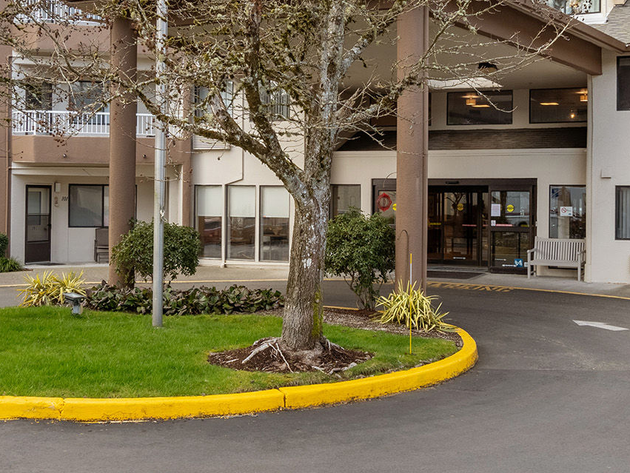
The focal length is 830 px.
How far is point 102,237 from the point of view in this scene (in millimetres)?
25576

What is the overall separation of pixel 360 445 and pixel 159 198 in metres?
5.33

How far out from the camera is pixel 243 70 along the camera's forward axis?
867 centimetres

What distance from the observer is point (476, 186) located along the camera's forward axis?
916 inches

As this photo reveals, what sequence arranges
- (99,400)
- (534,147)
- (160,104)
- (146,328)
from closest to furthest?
1. (99,400)
2. (160,104)
3. (146,328)
4. (534,147)

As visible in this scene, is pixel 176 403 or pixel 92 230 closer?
pixel 176 403

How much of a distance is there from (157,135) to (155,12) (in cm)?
167

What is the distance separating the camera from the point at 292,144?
2223cm

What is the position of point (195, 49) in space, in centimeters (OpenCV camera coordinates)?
(-144, -224, 989)

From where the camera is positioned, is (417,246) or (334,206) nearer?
(417,246)

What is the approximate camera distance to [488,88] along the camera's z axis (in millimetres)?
23191

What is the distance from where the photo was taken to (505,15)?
50.8ft

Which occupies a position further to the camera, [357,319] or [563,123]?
[563,123]

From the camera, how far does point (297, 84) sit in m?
10.2

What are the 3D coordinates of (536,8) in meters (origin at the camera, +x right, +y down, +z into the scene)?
(3.84, -3.96, 14.36)

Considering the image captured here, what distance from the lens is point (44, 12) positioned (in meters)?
12.6

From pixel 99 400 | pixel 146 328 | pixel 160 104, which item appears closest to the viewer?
pixel 99 400

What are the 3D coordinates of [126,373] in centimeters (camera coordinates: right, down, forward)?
(-196, 142, 869)

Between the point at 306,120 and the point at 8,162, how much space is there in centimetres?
1673

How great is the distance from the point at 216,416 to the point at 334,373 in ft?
5.41

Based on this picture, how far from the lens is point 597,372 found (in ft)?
32.9

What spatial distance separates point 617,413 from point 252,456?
3.70 meters

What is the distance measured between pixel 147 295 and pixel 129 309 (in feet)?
1.30
